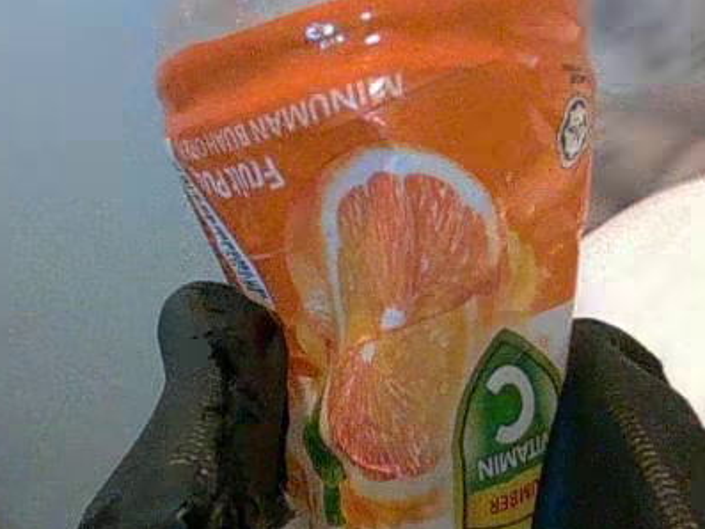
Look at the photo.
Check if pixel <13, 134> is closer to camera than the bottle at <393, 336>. no
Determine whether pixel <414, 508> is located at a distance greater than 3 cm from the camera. yes
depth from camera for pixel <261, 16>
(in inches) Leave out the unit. 2.7
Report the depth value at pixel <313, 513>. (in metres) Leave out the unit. 0.075
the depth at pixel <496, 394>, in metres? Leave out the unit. 0.071
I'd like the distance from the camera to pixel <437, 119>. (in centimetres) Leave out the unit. 6.6
